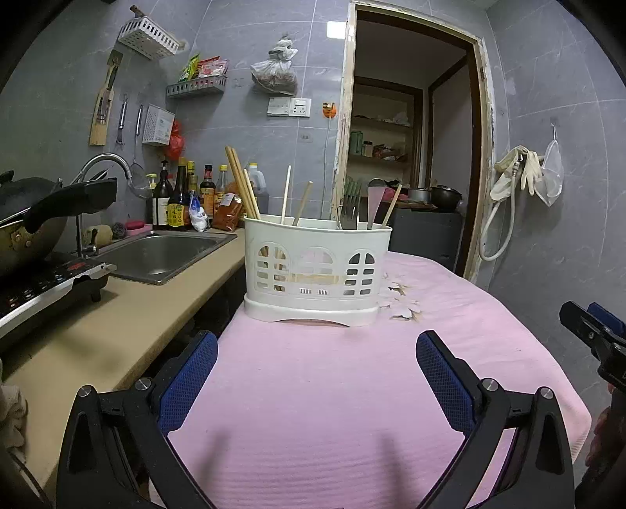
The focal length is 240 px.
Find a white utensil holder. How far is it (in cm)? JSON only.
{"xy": [317, 270], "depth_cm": 28.3}
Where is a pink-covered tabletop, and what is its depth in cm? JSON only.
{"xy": [352, 392], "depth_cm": 18.9}
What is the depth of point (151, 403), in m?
0.056
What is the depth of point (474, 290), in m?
0.444
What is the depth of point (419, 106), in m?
1.779
